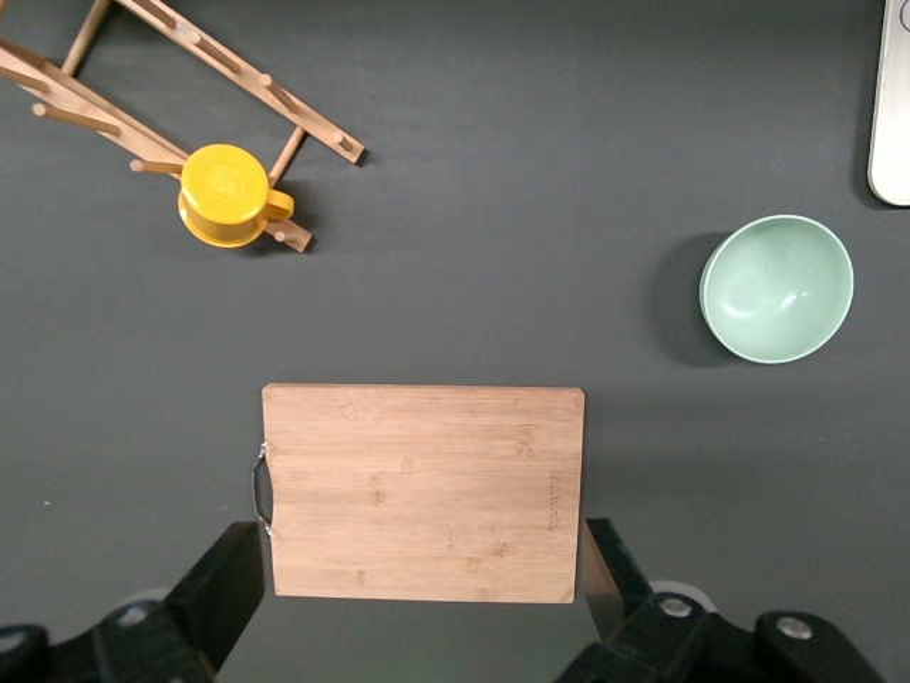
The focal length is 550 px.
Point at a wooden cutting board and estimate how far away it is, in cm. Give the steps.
Pixel: (415, 491)
Opposite edges: (273, 490), (578, 496)
Size in pixels = √((578 - 273)² + (496 - 490)²) = 305 px
Real size ≈ 32.3 cm
Depth = focal length × real size / size in pixels = 550 × 32.3 / 305 = 58.2 cm
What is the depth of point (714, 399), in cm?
56.8
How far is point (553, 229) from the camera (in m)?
0.545
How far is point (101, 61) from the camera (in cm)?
52.9
